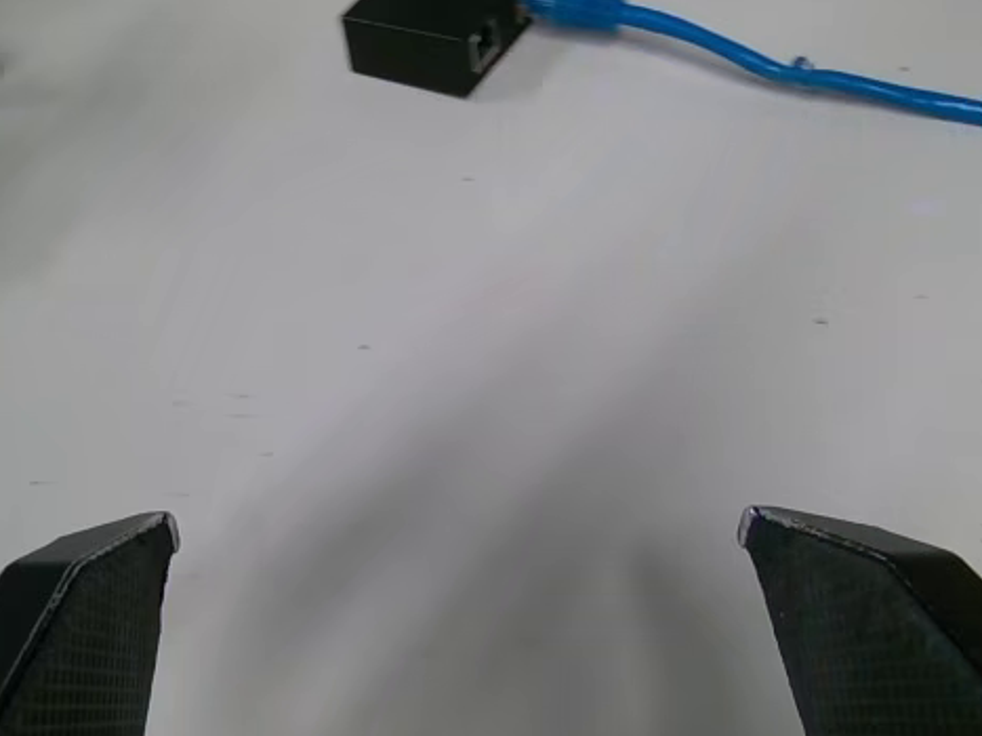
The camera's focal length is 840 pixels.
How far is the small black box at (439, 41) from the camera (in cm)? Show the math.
True size ≈ 4.7 cm
Endpoints: (348, 41), (514, 41)
Size in pixels = 514 - 348 = 166 px
Depth = focal length × true size / size in pixels = 840 × 4.7 / 166 = 23.8 cm
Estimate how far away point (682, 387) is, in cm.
16.9
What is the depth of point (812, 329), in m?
0.169
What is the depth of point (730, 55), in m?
0.208
